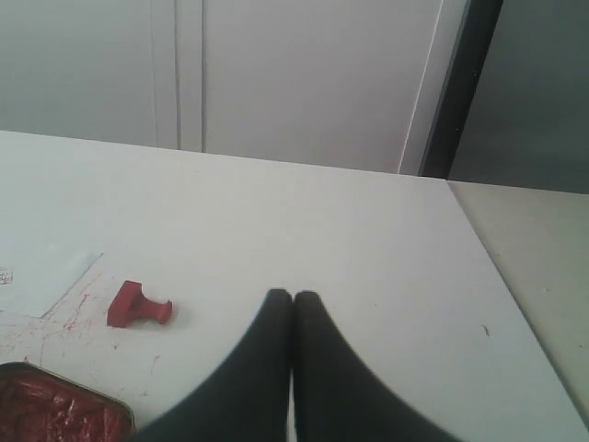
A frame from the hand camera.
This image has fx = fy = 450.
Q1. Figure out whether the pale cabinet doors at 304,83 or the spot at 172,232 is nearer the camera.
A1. the spot at 172,232

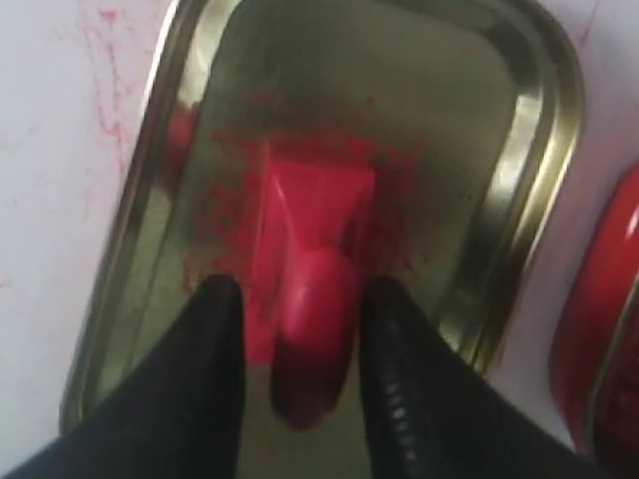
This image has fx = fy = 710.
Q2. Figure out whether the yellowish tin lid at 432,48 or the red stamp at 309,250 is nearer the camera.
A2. the red stamp

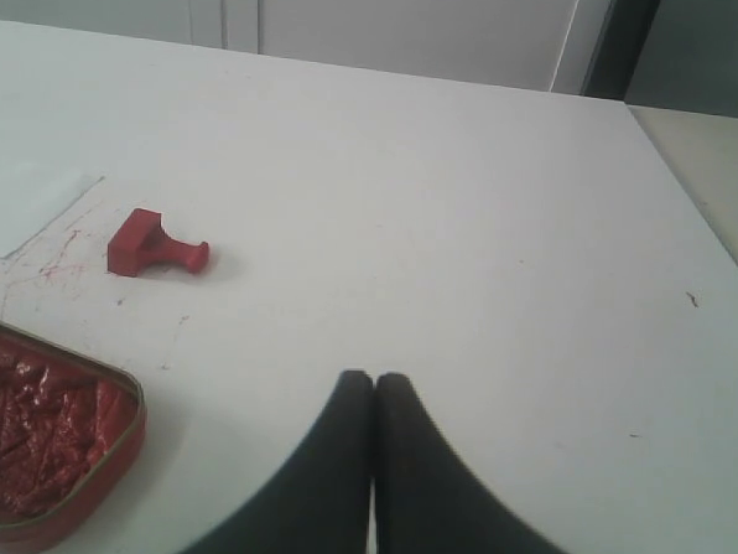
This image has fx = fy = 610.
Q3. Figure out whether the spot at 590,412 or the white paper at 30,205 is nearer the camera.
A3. the spot at 590,412

